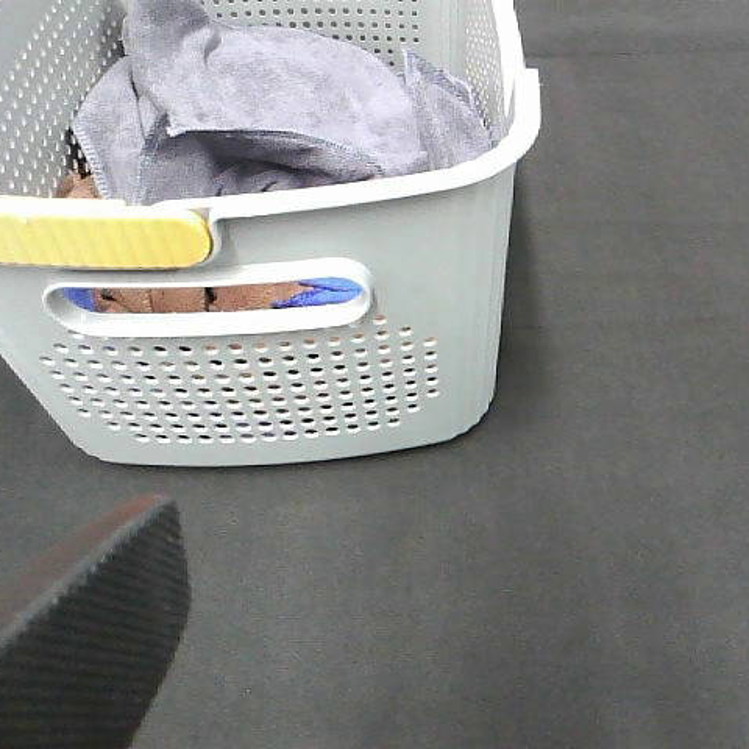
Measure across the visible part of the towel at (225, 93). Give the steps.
True size: about 22.2 cm
Opposite edges: (81, 108), (441, 71)
Size in the image = sqrt((441 - 81)^2 + (108 - 71)^2) = 362 px
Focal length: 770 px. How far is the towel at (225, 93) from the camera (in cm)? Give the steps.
Distance from the camera = focal length * true size / size in the image = 770 * 22.2 / 362 = 47.2 cm
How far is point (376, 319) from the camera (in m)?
0.32
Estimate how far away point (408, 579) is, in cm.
37.5
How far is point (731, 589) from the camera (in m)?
0.37
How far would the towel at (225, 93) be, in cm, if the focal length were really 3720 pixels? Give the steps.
Distance from the camera = focal length * true size / size in the image = 3720 * 22.2 / 362 = 228.1 cm
